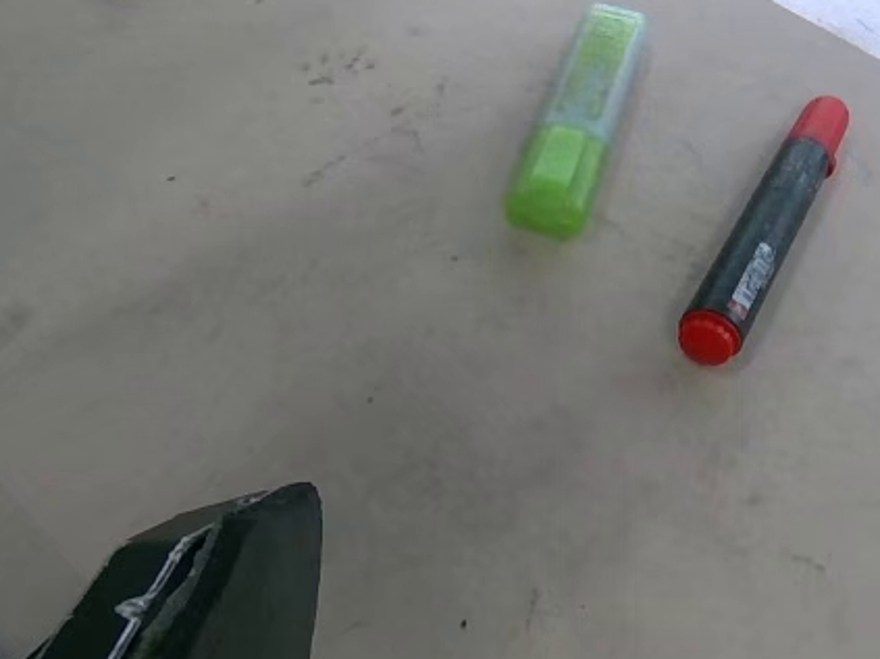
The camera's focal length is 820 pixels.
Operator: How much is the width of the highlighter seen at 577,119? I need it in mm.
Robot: 22 millimetres
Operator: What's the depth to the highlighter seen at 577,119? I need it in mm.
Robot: 227 millimetres
